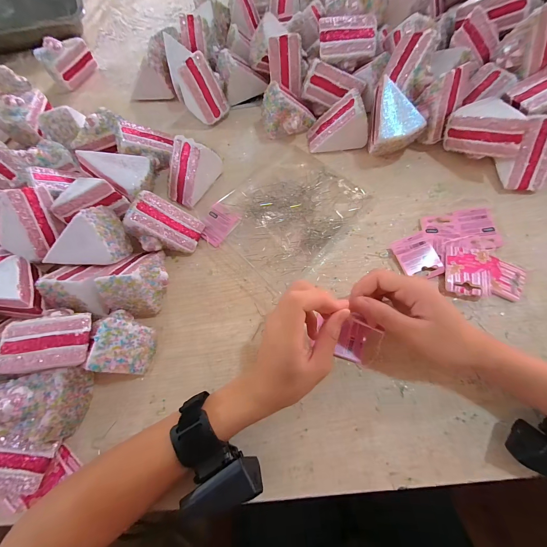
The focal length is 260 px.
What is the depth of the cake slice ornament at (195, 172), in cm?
36.5
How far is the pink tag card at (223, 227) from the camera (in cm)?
35.9
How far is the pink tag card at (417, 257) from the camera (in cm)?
32.6
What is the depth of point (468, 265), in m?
0.31
